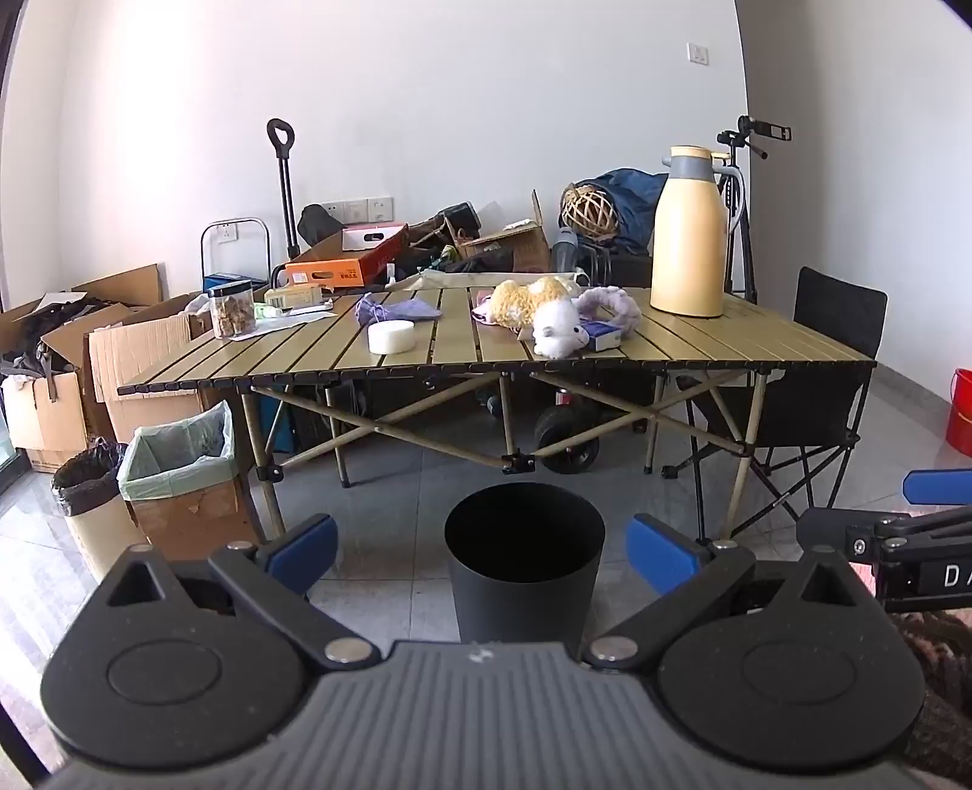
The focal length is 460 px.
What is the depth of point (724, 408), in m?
0.75
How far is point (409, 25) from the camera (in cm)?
116.8
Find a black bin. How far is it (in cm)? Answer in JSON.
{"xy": [524, 544], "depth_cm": 71.6}
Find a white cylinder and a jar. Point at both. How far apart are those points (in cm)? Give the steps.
White cylinder: pixel (386, 335), depth ~ 55.8 cm
Jar: pixel (231, 302), depth ~ 69.6 cm
Offset across the image ~ 33.6 cm
Depth offset = 69.6 - 55.8 = 13.8 cm
Distance = sqrt(offset across the image**2 + depth offset**2) = sqrt(33.6**2 + 13.8**2) = 36.3 cm
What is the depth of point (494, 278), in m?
1.04
